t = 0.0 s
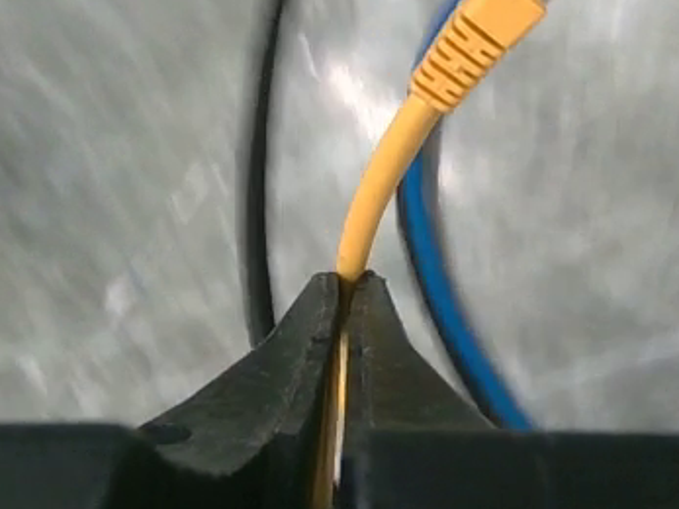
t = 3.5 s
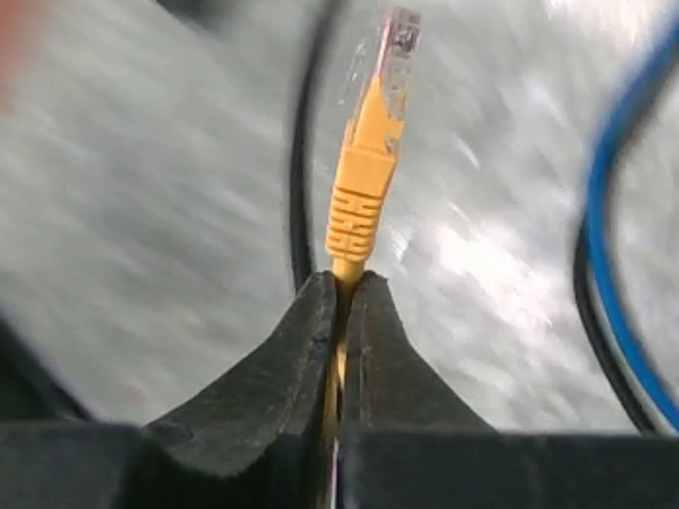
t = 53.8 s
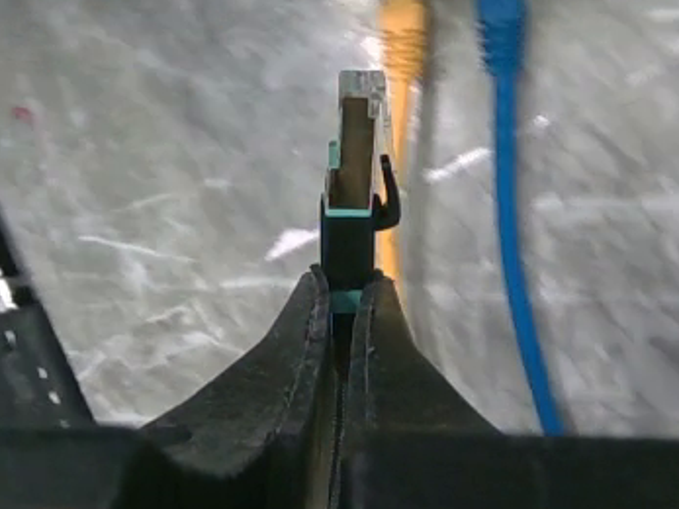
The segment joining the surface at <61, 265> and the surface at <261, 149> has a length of 4 inches.
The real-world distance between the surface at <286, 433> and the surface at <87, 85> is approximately 10 inches.
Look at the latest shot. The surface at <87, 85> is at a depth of 11 inches.
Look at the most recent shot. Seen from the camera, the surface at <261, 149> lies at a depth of 10 inches.
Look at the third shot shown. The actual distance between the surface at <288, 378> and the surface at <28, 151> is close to 10 inches.
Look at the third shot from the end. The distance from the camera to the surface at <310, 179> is 11 inches.
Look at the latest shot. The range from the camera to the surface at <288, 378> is 4 inches.
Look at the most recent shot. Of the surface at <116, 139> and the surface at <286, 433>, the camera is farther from the surface at <116, 139>.
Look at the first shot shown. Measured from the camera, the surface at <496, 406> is 11 inches away.
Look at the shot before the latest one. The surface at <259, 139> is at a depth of 15 inches.
